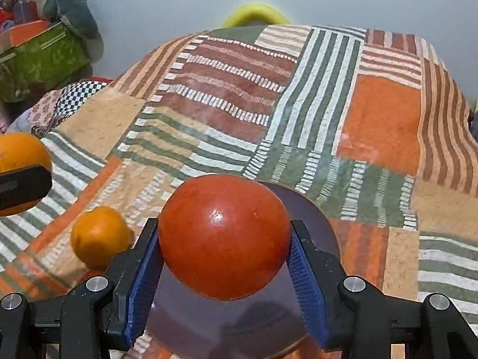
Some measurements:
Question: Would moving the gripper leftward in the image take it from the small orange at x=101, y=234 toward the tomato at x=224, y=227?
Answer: no

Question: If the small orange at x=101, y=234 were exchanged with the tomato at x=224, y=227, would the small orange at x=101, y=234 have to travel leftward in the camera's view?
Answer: no

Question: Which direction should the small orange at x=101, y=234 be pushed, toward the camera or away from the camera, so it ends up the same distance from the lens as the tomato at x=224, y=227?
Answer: toward the camera

